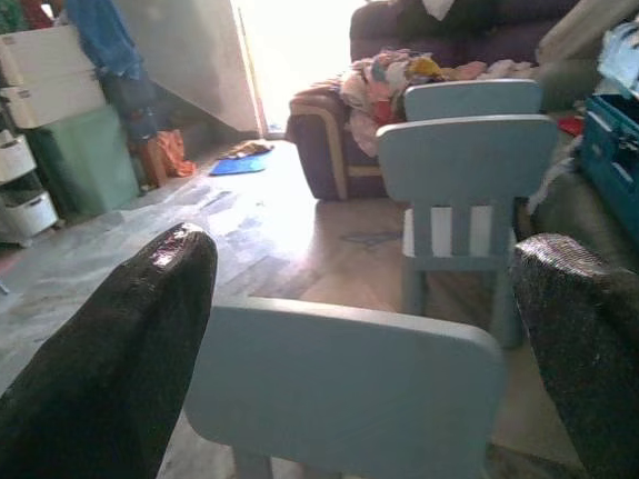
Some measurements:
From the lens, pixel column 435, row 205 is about 43.4 inches away.
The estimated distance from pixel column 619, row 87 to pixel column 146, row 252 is 42.8 inches.
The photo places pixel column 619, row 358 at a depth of 2.6 inches.
